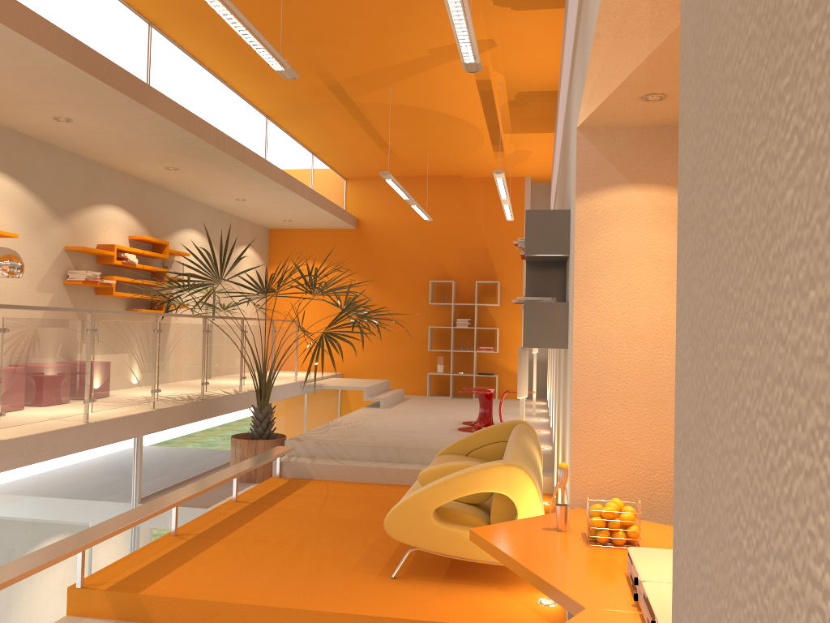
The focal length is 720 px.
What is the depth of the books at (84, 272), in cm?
767.0
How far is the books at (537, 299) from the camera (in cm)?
433.7
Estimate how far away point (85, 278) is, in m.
7.635
